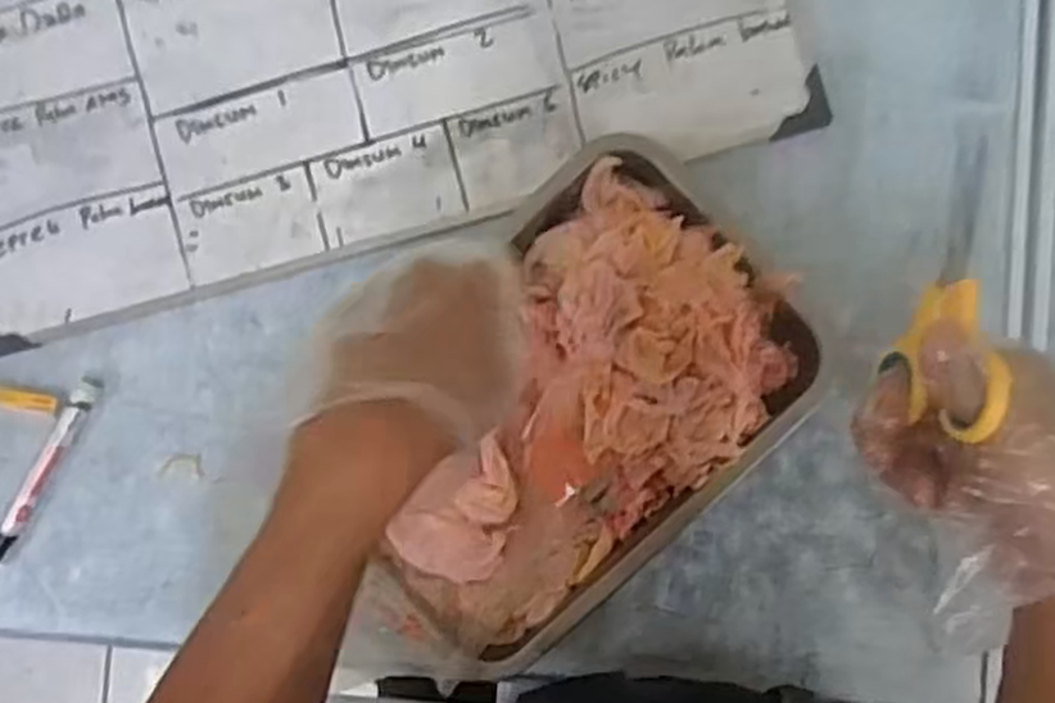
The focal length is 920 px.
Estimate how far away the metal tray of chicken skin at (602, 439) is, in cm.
56.2
